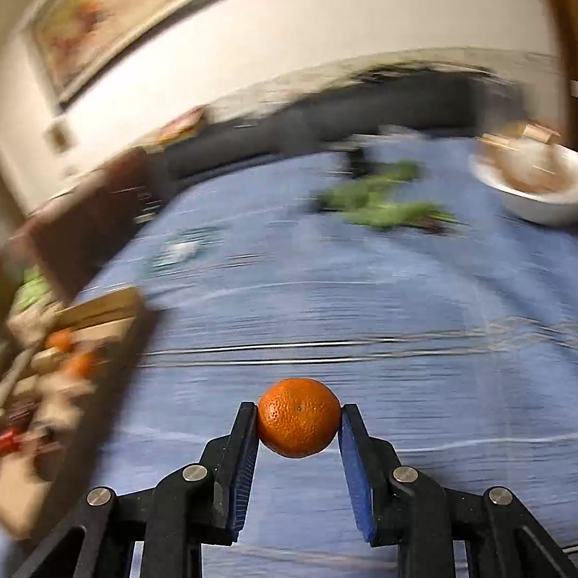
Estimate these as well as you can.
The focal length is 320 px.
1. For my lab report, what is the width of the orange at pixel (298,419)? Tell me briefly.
Roughly 3.0 cm.
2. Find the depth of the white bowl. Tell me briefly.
The depth is 23.6 cm.
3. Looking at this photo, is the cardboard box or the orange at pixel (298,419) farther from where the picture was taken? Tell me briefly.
The cardboard box is farther.
